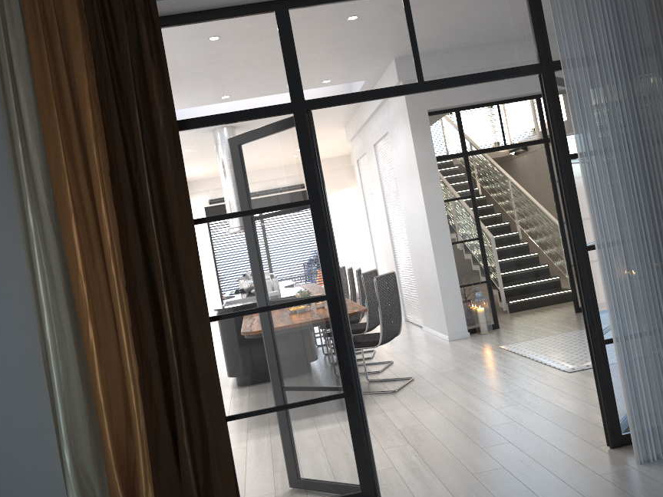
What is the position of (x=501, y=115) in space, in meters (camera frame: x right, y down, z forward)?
(2.06, -1.62, 8.26)

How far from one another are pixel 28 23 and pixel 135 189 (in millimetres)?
935

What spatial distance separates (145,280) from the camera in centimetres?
318

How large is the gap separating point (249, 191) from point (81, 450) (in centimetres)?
150

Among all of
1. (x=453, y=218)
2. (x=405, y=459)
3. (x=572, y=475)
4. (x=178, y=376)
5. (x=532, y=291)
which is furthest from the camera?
(x=532, y=291)

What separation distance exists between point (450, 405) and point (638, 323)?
1.99 metres

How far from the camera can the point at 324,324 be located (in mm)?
3604

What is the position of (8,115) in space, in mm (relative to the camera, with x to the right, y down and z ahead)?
(-1533, -633, 3193)

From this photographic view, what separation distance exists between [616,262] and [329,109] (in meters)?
7.18

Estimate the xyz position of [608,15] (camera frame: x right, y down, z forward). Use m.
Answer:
(1.44, -1.21, 3.53)

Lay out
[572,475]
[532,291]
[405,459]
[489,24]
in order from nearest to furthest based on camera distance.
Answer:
[572,475] < [489,24] < [405,459] < [532,291]

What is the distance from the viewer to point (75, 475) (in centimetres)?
315

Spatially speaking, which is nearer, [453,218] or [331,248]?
[331,248]

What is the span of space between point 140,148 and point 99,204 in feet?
1.07

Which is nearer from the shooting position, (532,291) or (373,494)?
(373,494)

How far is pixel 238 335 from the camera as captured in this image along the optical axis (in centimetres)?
355

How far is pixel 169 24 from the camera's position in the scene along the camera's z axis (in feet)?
11.5

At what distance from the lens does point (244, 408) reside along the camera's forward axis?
3.55 meters

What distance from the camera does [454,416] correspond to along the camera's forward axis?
16.1 feet

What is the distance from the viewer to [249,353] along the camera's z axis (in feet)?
11.7

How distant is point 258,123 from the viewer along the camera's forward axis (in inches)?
141

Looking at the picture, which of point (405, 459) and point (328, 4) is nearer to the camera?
point (328, 4)

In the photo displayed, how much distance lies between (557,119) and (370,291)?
3553mm
